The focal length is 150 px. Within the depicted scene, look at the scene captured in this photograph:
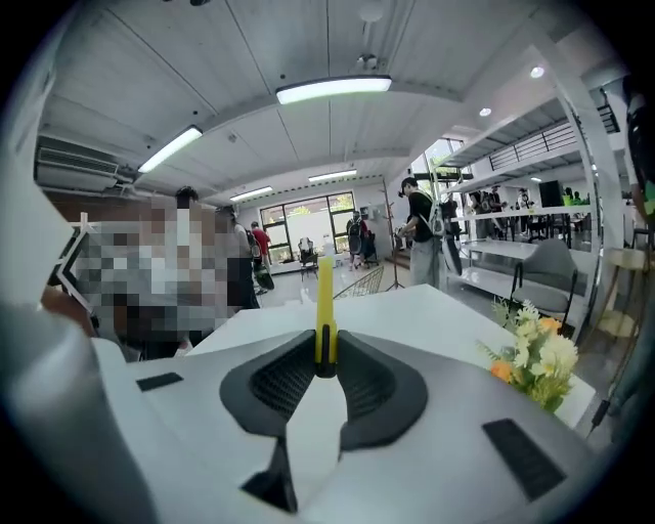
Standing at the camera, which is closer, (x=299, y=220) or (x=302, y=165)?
(x=302, y=165)

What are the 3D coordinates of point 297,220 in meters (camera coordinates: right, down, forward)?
(-1.058, -1.329, 5.060)

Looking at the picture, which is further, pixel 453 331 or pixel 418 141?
pixel 418 141

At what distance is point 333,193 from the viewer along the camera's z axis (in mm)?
4894

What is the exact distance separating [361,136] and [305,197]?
2788mm

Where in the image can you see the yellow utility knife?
(324, 303)

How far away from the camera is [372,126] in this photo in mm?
2288

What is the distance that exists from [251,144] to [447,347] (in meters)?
3.407

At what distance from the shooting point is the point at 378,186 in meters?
4.870

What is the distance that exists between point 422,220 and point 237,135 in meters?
2.961

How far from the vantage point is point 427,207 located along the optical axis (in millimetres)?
1444

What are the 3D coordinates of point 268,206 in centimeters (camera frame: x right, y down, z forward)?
(-210.4, -188.6, 505.9)

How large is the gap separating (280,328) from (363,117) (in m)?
3.132

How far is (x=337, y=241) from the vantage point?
5.155m

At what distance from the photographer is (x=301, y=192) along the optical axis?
494.5cm

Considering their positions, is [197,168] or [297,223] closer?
[197,168]

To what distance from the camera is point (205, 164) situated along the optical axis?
2.282 m

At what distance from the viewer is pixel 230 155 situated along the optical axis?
231.8 cm
